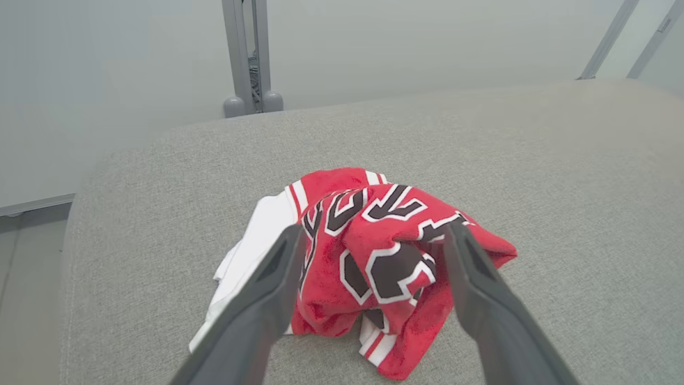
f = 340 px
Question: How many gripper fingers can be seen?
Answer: Two gripper fingers can be seen.

Question: Depth estimate for the clothing at pixel [384, 240], please. A rough figure will do.
Answer: 14cm

Question: What's nearer the camera in this picture, the surface at [102, 294] or the surface at [237, 340]?
Answer: the surface at [237, 340]

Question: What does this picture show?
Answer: A crumpled red and white garment with black markings lies on a grey, fabric-like surface, with two dark gripper fingers in the foreground.

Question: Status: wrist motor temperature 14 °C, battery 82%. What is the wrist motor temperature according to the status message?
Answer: 14 °C

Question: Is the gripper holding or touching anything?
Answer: The gripper's fingers are open and don't appear to be holding anything.

